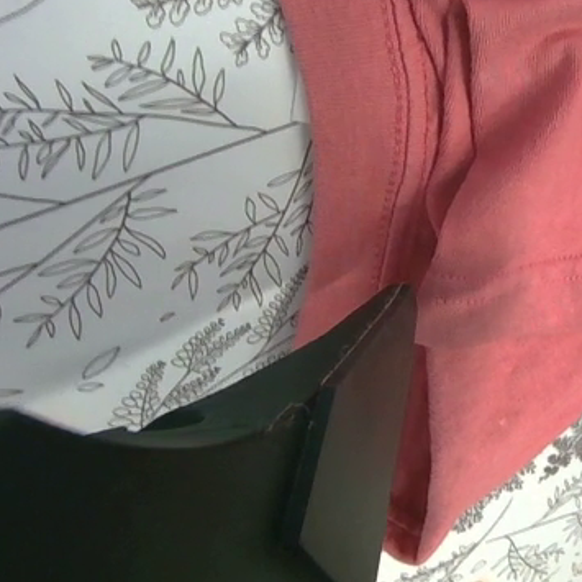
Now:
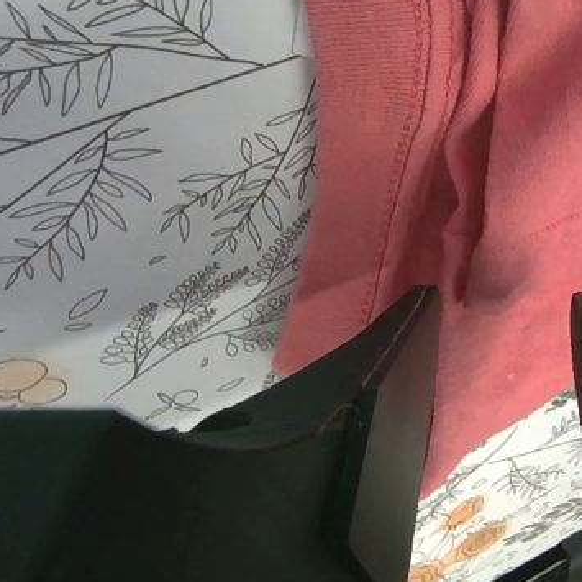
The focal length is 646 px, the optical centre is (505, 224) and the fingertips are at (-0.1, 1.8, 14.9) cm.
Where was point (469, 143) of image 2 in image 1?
[446, 194]
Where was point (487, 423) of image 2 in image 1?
[483, 472]
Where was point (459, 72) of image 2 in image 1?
[435, 131]
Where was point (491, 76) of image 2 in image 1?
[462, 134]
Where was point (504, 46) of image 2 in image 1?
[471, 110]
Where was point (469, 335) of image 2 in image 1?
[459, 378]
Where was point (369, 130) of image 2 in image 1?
[358, 185]
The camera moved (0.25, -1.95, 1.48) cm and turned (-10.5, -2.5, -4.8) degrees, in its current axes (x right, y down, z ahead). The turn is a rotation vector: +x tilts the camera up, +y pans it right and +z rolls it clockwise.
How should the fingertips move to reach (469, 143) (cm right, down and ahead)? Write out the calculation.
In image 1: (446, 194)
Lens distortion: small
With the camera's turn undone = (446, 194) rotated by (10.5, 2.5, 4.8) degrees = (481, 70)
Parallax in y = 70 - 143 = -73 px
Pixels from centre = 70 - 224 = -154 px
Depth = (focal length · move down - pixels from centre · move ahead) / parallax = (646 · (-1.95) - (-154) · 1.48) / (-73) = (-1259.7 - (-227.92)) / (-73) = -1031.78 / (-73) = 14.1 cm
Right of the camera = (x - centre x) · depth / focal length = (469 - 505) · 14.1 / 646 = -0.8 cm
Down from the camera = (y - centre y) · depth / focal length = (143 - 224) · 14.1 / 646 = -1.8 cm
From the fingertips = (right, down, depth) - fingertips = (-0.8, -1.8, 14.1) - (-0.1, 1.8, 14.9) = (-0.7, -3.6, -0.8) cm
Between the fingers? no
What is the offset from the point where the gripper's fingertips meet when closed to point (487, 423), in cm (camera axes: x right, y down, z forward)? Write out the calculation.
In image 1: (483, 472)
Lens distortion: small
With the camera's turn undone = (483, 472) rotated by (10.5, 2.5, 4.8) degrees = (497, 342)
Parallax in y = 342 - 423 = -81 px
Pixels from centre = 342 - 224 = 118 px
Depth = (focal length · move down - pixels from centre · move ahead) / parallax = (646 · (-1.95) - 118 · 1.48) / (-81) = (-1259.7 - 174.64) / (-81) = -1434.34 / (-81) = 17.7 cm
Right of the camera = (x - centre x) · depth / focal length = (487 - 505) · 17.7 / 646 = -0.5 cm
Down from the camera = (y - centre y) · depth / focal length = (423 - 224) · 17.7 / 646 = 5.5 cm
From the fingertips = (right, down, depth) - fingertips = (-0.5, 5.5, 17.7) - (-0.1, 1.8, 14.9) = (-0.4, 3.7, 2.8) cm
Between the fingers? no
